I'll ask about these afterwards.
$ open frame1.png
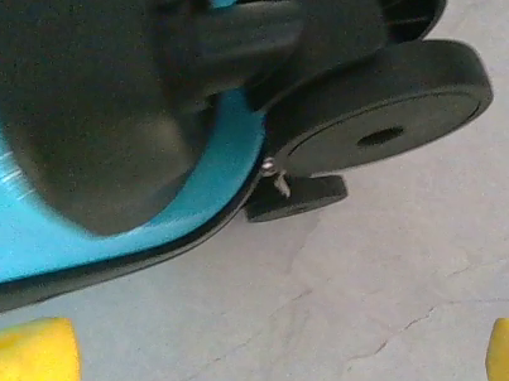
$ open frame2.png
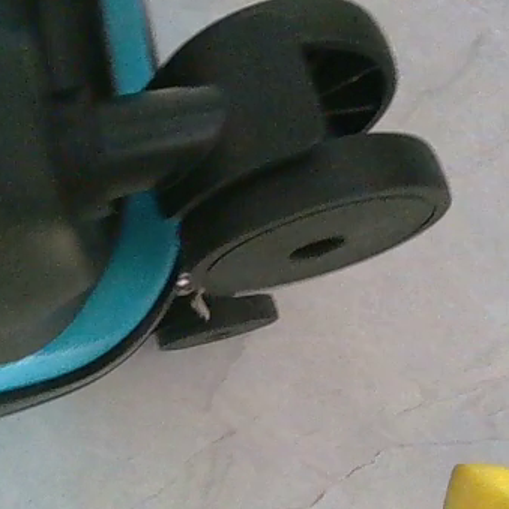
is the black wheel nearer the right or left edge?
Right.
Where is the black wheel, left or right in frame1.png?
Right.
